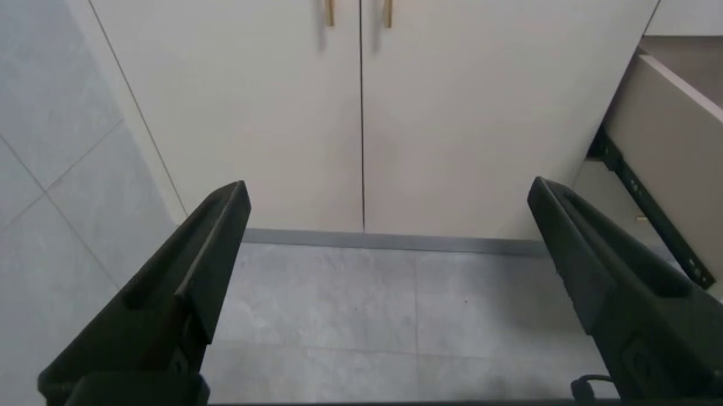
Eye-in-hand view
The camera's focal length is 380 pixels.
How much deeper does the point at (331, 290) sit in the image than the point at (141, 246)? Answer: approximately 13.0 cm
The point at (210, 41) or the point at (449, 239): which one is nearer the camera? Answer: the point at (210, 41)
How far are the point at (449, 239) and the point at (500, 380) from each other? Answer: approximately 34.2 cm
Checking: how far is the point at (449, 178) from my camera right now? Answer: approximately 74.6 cm
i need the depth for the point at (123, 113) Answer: approximately 68.7 cm
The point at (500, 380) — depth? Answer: approximately 73.0 cm
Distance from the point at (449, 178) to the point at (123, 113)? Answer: approximately 62.0 cm
